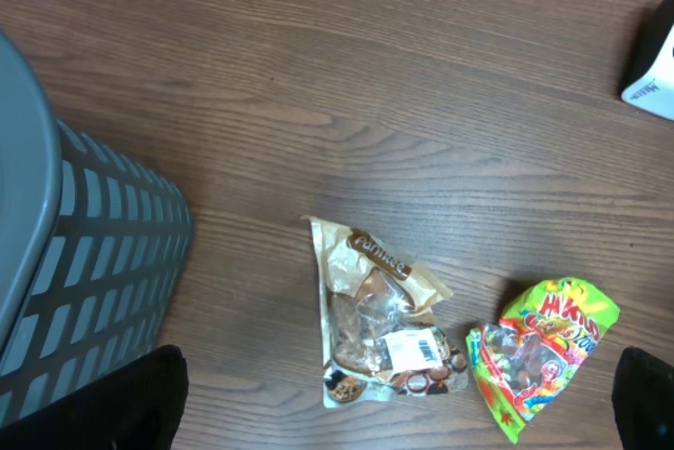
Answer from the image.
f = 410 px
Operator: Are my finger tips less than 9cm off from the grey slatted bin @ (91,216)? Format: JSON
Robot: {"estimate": false}
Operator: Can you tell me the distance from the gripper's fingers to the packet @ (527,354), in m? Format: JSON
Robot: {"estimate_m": 0.345}
